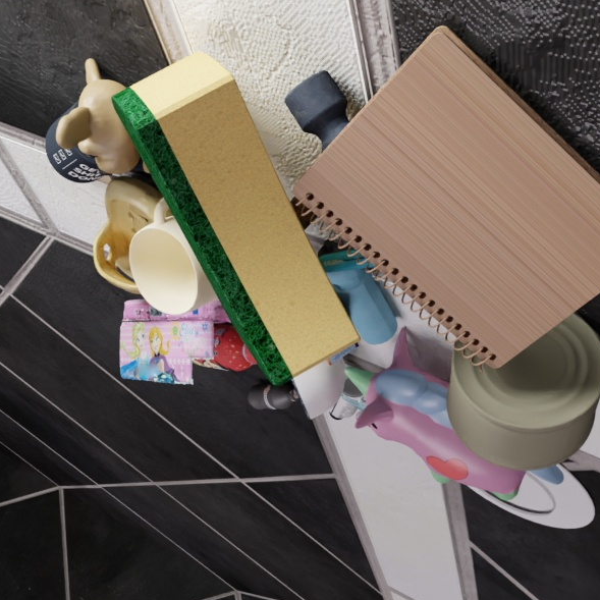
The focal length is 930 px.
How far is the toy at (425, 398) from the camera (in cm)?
96.8
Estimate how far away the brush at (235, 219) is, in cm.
75.5
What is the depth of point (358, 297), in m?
0.891
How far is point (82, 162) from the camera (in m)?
0.906
